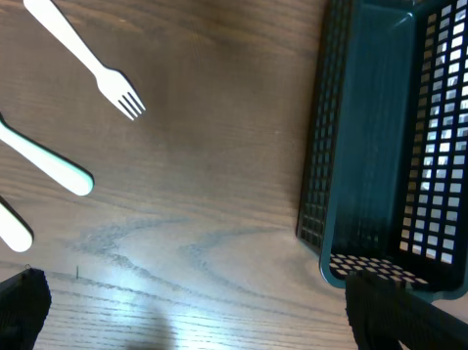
[request] The dark container @ <386, 135> sideways from the fingers: how far? In inches, please.
[reply] right: 8.1 inches
[request] From the fingertips, how far forward (along the gripper axis) is the dark container @ <386, 135>? In inches, please.
[reply] about 9.9 inches
